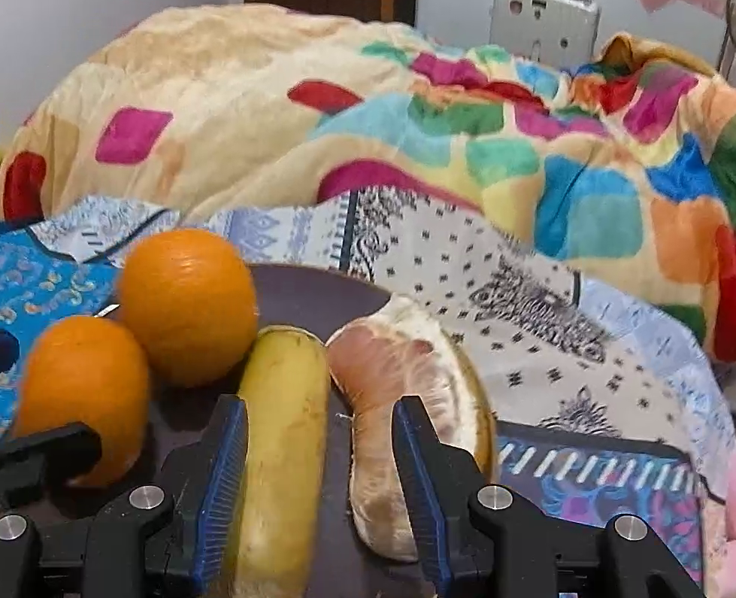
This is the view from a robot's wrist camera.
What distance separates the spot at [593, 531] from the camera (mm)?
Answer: Estimated at 74 mm.
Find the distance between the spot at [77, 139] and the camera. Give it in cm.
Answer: Roughly 50.1 cm from the viewpoint.
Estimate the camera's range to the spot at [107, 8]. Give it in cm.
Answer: Roughly 132.5 cm from the viewpoint.
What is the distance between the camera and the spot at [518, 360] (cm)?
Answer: The depth is 21.2 cm.
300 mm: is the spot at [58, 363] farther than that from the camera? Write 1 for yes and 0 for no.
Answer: 0
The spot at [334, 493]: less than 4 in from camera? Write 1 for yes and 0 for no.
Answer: 0
